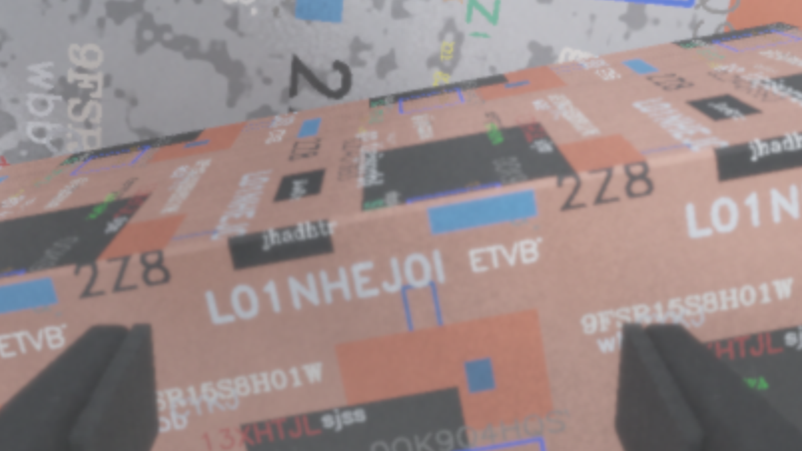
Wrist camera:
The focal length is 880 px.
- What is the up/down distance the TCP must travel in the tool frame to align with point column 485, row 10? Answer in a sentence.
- I'd say 2.8 cm up.
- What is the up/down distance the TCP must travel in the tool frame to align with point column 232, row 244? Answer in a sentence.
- I'd say 0.9 cm up.
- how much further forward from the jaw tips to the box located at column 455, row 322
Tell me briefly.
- Approx. 1.4 cm.
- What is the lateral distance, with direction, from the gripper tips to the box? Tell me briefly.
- 0.8 cm right, more or less.
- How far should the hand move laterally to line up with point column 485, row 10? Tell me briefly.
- Should be 1.9 cm right.
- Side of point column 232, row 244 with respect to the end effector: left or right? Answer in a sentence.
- The answer is left.
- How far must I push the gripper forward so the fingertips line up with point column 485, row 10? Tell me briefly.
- 8.2 cm in the pointing direction.
